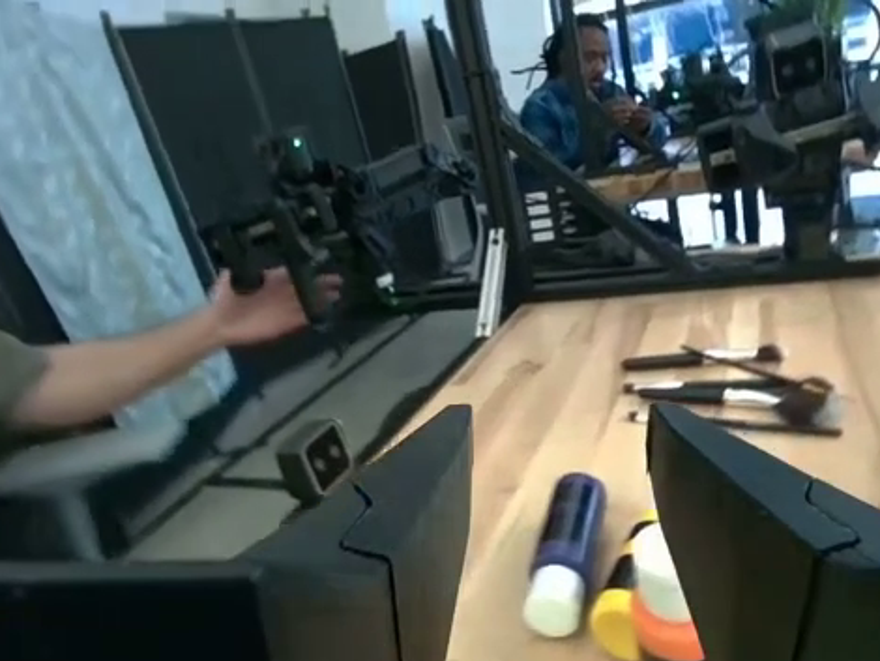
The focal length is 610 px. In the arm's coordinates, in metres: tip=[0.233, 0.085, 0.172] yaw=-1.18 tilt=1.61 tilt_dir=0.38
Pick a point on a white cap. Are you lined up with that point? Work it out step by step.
White cap: pixel (553, 602)
Where the gripper would land, going straight down: below the image
Offset right in the image ~ -0.031 m
Offset up in the image ~ 0.140 m
Image right, in the arm's axes = (cos(yaw), sin(yaw)) = (cos(-1.18), sin(-1.18)) = (0.381, -0.925)
Image up, in the arm's axes = (-sin(yaw), cos(yaw)) = (0.925, 0.381)
Move = offset right * image right + offset up * image up = -0.031 * (0.381, -0.925) + 0.140 * (0.925, 0.381) = (0.118, 0.082) m
Target = tip + move = (0.233, 0.085) + (0.118, 0.082) = (0.351, 0.167) m
Distance to move = sqrt(0.118**2 + 0.082**2) = 0.144 m
Lined up (within 0.02 m)? 0.144 >= 0.02, so no
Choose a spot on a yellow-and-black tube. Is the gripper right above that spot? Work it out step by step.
Yellow-and-black tube: pixel (613, 630)
Where the gripper would land, going straight down: below the image
Offset right in the image ~ -0.006 m
Offset up in the image ~ 0.124 m
Image right, in the arm's axes = (cos(yaw), sin(yaw)) = (cos(-1.18), sin(-1.18)) = (0.381, -0.925)
Image up, in the arm's axes = (-sin(yaw), cos(yaw)) = (0.925, 0.381)
Move = offset right * image right + offset up * image up = -0.006 * (0.381, -0.925) + 0.124 * (0.925, 0.381) = (0.112, 0.053) m
Target = tip + move = (0.233, 0.085) + (0.112, 0.053) = (0.345, 0.138) m
Distance to move = sqrt(0.112**2 + 0.053**2) = 0.124 m
Lined up (within 0.02 m)? 0.124 >= 0.02, so no
